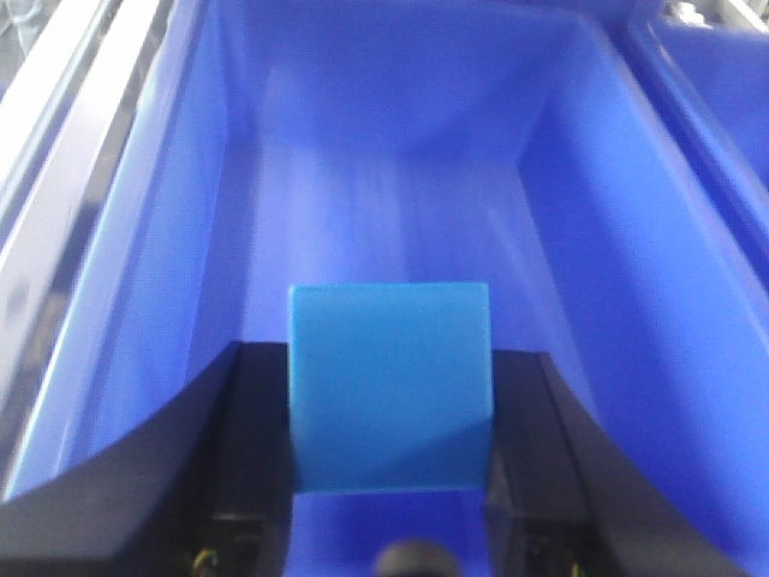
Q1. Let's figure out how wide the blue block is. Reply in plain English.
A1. Something like 33 mm.

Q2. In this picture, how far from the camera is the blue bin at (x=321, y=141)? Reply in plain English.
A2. About 599 mm from the camera.

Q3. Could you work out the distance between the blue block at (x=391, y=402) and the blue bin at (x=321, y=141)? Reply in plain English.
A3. roughly 525 mm

